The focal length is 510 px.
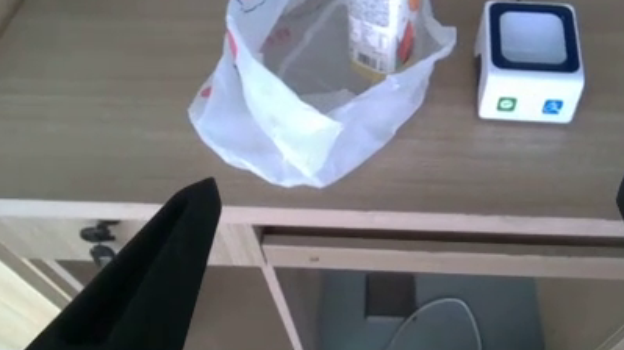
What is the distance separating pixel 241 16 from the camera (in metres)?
0.461

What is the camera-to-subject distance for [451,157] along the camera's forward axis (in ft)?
1.611

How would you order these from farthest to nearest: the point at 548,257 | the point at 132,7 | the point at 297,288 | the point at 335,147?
the point at 297,288, the point at 132,7, the point at 548,257, the point at 335,147

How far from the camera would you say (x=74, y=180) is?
50.8cm

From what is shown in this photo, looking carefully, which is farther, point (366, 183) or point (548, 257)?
point (548, 257)

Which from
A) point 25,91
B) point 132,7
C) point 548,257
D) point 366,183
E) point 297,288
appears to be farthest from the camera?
point 297,288

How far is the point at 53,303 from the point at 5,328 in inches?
9.36

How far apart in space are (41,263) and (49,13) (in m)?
0.332

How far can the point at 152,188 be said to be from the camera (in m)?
0.494

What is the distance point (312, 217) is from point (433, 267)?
0.602 feet

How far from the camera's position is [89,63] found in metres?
0.611

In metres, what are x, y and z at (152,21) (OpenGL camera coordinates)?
(-0.187, 0.180, -0.651)

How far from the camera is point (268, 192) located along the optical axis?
0.480m

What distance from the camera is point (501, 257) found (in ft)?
1.772

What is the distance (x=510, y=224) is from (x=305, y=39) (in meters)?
0.311

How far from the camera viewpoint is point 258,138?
465 millimetres

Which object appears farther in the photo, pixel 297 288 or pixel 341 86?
pixel 297 288

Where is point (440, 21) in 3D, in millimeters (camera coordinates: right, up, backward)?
(151, 181, -619)

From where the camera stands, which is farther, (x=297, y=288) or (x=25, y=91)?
(x=297, y=288)

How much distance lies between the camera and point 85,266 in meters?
0.719

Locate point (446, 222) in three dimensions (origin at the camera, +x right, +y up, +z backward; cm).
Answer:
(12.1, -4.4, -45.9)

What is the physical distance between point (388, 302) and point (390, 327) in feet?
0.184

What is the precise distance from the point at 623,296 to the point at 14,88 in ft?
2.651
